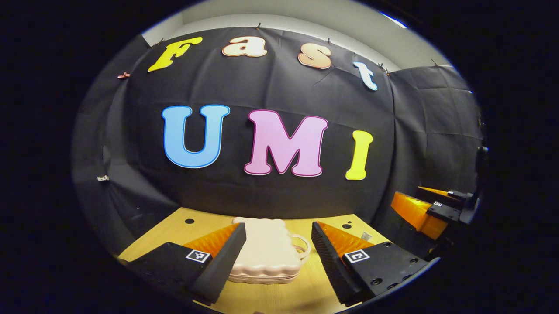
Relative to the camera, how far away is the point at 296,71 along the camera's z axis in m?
0.599

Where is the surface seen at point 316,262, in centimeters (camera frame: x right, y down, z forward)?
(13.1, 44.4, 38.5)

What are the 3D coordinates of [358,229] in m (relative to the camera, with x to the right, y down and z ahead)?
(0.420, 0.436, 0.609)

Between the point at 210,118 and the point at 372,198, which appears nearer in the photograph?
the point at 210,118

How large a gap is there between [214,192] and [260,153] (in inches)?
12.97

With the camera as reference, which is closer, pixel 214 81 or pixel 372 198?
pixel 214 81

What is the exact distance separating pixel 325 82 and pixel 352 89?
180 millimetres

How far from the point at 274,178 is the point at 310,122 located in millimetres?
342

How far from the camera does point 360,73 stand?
67.1 centimetres

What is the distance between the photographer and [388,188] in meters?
0.755

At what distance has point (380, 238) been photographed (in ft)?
1.572

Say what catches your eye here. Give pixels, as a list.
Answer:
- wooden table [280, 296]
- small pale pink suitcase [265, 250]

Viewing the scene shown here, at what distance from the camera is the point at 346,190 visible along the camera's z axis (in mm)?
720

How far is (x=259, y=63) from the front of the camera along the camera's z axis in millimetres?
557

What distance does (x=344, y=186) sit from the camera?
0.712 meters

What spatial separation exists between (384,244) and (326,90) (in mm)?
764
